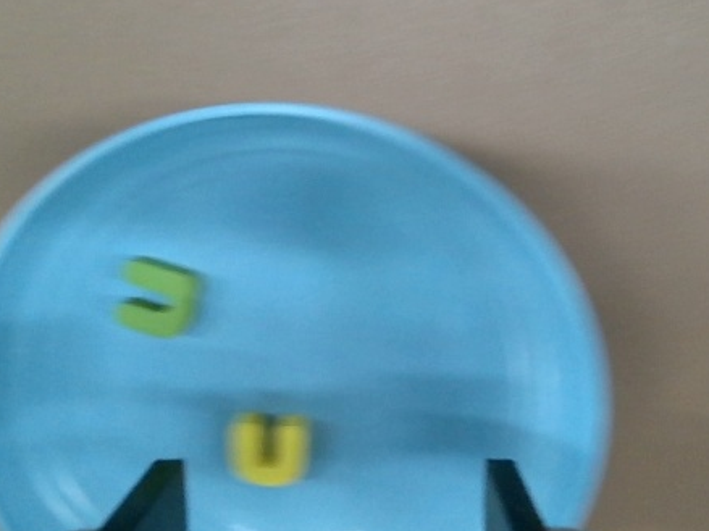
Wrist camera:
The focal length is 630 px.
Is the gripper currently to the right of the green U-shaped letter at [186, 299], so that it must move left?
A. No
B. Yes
B
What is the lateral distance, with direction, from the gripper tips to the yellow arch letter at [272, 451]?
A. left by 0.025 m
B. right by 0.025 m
A
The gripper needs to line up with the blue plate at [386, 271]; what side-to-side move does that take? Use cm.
Right by 1.4 cm.
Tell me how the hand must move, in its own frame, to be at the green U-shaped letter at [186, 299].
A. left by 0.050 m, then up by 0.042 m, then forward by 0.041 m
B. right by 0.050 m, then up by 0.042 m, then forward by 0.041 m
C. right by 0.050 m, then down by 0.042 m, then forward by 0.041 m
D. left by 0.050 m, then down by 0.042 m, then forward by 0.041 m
A
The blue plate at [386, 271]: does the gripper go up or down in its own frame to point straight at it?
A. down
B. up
B
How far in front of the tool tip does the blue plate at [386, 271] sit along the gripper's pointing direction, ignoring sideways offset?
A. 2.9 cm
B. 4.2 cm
B
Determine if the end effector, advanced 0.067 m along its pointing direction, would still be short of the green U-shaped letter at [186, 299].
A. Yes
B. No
B
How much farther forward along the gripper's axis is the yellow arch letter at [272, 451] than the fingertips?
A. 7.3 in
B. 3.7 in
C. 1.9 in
C
